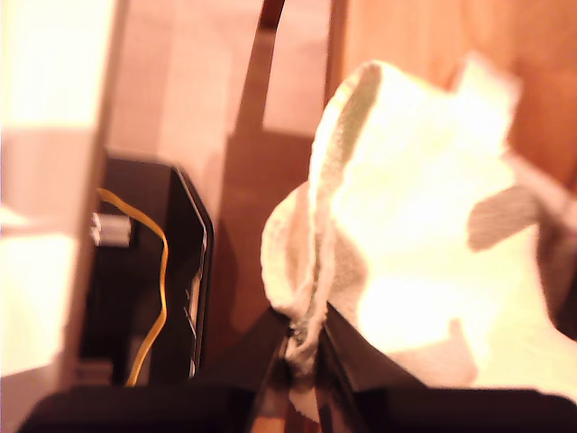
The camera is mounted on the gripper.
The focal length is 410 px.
Question: I want to know how far point [88, 227] is from the camera.
Answer: 6.2 inches

Question: Where along the depth axis is point [187, 63], counting from the camera?
Answer: 38.0 inches

Question: At what distance from the camera does point [401, 96] appear?
Answer: 6.4 inches

Question: In this picture, how far from the camera is point [29, 133]?
Answer: 5.8 inches

Question: Can you estimate how far point [88, 227] is from point [50, 283]?
Answer: 0.9 inches

Question: Point [3, 354] — depth?
Answer: 5.4 inches

